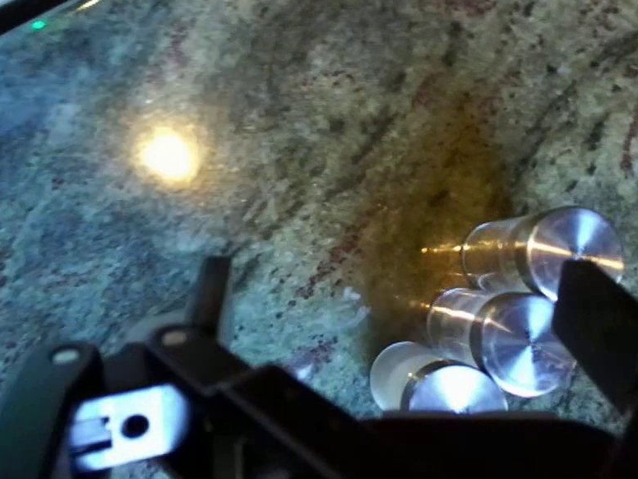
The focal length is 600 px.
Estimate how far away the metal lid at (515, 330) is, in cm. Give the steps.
Actual span ≈ 4.5 cm
Endpoints: (502, 295), (539, 394)
Span in the image = sqrt((539 - 502)^2 + (394 - 295)^2) = 106 px
Depth = focal length * actual span / span in the image = 600 * 4.5 / 106 = 25.5 cm
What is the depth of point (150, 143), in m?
0.353
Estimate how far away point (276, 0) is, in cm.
36.2
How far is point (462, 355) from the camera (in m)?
0.292
